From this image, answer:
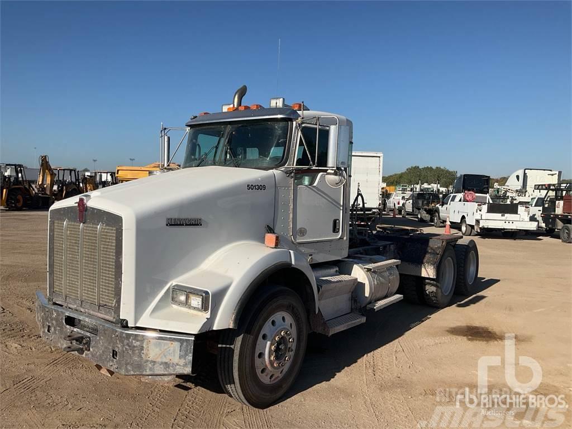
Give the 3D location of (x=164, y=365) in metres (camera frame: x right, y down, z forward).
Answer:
(-0.95, 1.18, 3.43)

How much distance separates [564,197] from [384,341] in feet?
59.4

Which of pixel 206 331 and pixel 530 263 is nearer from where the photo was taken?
pixel 206 331

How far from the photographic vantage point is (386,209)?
32500mm

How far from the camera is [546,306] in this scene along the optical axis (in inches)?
313

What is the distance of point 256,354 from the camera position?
395cm

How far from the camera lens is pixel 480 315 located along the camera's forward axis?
7336 millimetres

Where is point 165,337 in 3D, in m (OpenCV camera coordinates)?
(-0.93, 0.95, 3.40)

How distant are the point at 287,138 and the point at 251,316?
2.02 meters

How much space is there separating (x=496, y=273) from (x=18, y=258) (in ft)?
39.0

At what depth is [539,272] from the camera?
37.7 ft

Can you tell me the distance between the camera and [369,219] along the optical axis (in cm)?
766

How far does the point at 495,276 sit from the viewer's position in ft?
35.4

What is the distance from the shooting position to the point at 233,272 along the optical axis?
374cm

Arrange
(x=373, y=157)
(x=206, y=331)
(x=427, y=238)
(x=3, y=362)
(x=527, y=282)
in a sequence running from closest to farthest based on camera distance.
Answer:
1. (x=206, y=331)
2. (x=3, y=362)
3. (x=427, y=238)
4. (x=527, y=282)
5. (x=373, y=157)

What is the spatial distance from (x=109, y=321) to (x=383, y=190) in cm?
3561

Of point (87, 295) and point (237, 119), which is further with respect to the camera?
point (237, 119)

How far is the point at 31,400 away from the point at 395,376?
3655mm

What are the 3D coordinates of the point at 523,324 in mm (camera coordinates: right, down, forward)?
(3726, 1720, 6883)

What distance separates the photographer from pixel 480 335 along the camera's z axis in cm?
636

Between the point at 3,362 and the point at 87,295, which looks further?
the point at 3,362

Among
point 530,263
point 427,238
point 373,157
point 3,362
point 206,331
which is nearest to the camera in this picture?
point 206,331

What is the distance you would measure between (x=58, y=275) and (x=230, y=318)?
180 centimetres
